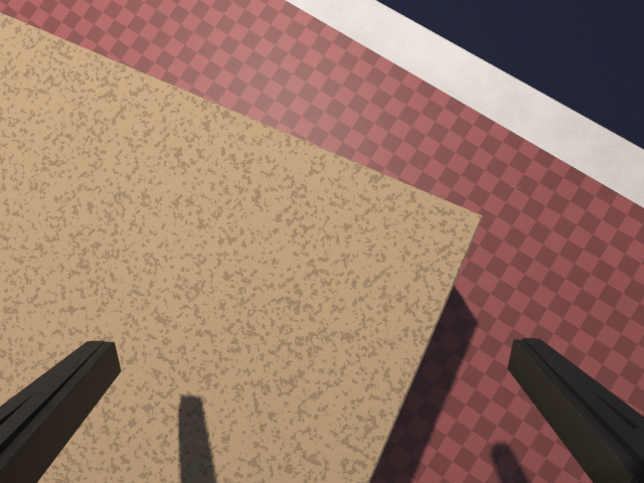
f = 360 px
The box near [207, 277] is at a depth of 118mm.
Taking depth into account, the spot at pixel [315, 382] and the box near [207, 277] are 49mm apart.
distance from the spot at pixel [440, 308] to the spot at pixel [325, 266] is roughly 39mm
From the lens, the spot at pixel [300, 8] is about 213mm away.
The depth of the spot at pixel [345, 46] is 207mm.
In camera coordinates, the spot at pixel [440, 308] has a depth of 113mm.
The distance between the camera and the spot at pixel [325, 266] comes out to 116mm.
The direct distance between the spot at pixel [345, 46] and the spot at pixel [300, 8] works out to 38mm.
